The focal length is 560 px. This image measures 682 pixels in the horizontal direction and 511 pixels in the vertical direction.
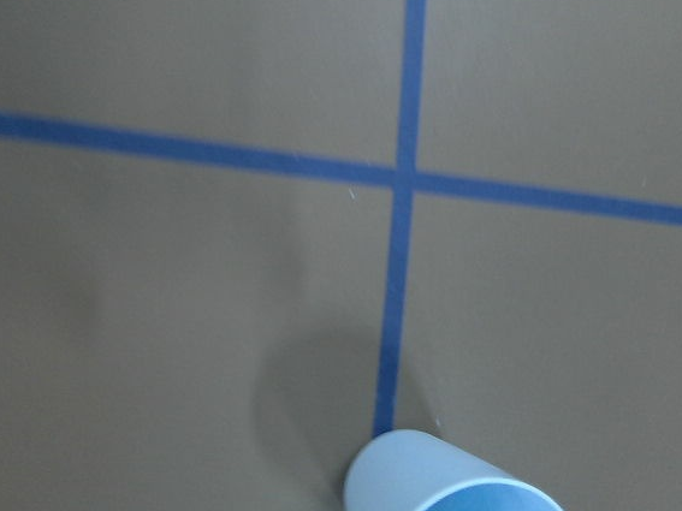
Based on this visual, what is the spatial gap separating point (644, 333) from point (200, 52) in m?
0.279

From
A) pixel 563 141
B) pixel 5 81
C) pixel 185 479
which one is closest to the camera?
pixel 5 81

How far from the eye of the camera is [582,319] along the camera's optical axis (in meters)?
0.306

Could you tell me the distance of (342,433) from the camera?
0.918 feet

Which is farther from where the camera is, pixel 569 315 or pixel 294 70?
pixel 569 315

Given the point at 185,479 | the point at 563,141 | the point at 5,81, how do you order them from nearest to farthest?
the point at 5,81 < the point at 185,479 < the point at 563,141

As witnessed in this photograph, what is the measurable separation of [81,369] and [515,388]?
21.7 centimetres

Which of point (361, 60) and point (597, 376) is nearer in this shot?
point (361, 60)

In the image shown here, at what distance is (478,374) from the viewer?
11.59 inches

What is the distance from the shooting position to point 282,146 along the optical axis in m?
0.266

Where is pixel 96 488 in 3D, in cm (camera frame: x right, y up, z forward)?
(-11.2, -10.7, 25.5)

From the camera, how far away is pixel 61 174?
0.245 meters

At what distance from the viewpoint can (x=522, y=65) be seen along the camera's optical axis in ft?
0.955

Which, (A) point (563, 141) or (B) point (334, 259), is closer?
(B) point (334, 259)

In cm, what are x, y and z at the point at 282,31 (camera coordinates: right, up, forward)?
(-2.8, 10.6, 26.3)

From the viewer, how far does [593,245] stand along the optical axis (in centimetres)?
30.5

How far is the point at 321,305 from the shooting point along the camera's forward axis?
0.274 meters

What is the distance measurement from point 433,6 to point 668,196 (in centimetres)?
16.9

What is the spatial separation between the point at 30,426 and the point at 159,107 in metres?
0.154

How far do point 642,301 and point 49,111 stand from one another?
318mm

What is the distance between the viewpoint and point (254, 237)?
10.43 inches

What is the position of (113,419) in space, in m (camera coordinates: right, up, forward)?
(-0.104, -0.075, 0.255)

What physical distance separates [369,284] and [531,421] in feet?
0.389
